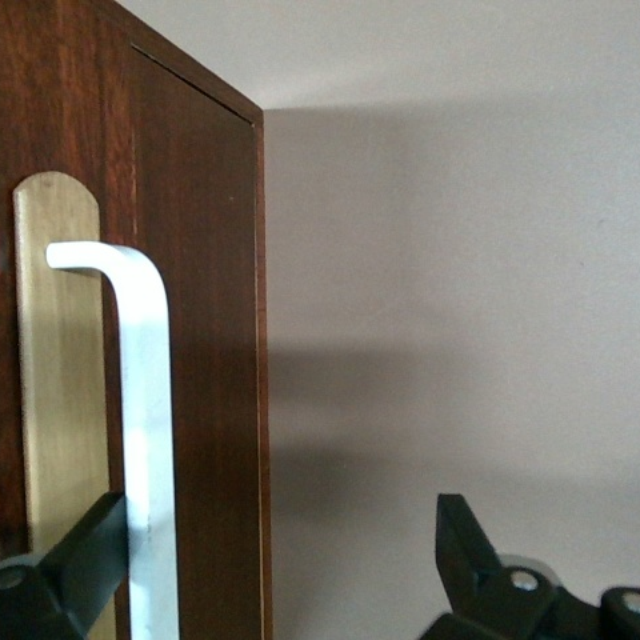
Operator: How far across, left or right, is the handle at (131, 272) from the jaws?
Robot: 3.6 centimetres to the left, approximately.
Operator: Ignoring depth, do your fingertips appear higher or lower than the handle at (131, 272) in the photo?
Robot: In the photo, the fingertips appear lower than the handle at (131, 272).
